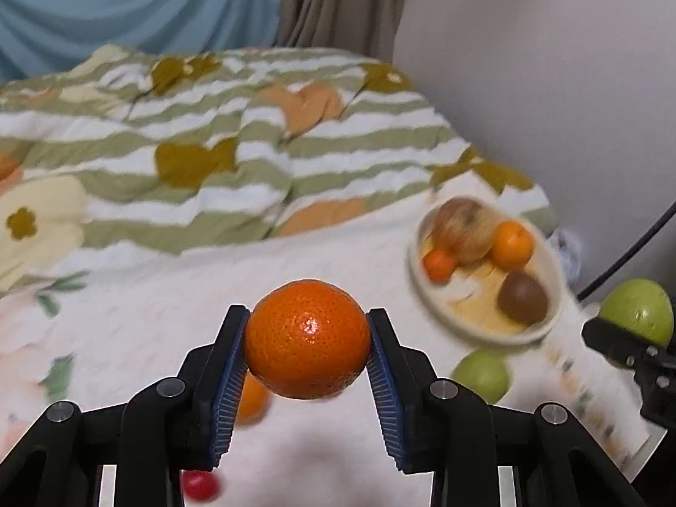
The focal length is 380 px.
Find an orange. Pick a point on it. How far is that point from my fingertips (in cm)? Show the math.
Where the fingertips would meet: pixel (308, 319), depth ≈ 13.1 cm
Orange: pixel (305, 339), depth ≈ 9.4 cm
Forward = object depth − fingertip depth = 9.4 − 13.1 = -3.7 cm
Right of the fingertips ≈ -0.1 cm
Down from the fingertips ≈ -0.4 cm
Total distance = √(forward² + right² + down²) = √((-3.7)² + (-0.1)² + (-0.4)²) = 3.7 cm
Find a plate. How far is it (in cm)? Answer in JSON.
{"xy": [544, 264], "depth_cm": 39.9}
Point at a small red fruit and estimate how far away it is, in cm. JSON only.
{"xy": [200, 486], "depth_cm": 21.2}
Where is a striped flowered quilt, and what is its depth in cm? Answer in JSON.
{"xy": [125, 159], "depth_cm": 70.1}
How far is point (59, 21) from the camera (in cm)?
103.0
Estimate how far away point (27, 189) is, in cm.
59.4
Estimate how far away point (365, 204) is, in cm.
67.2
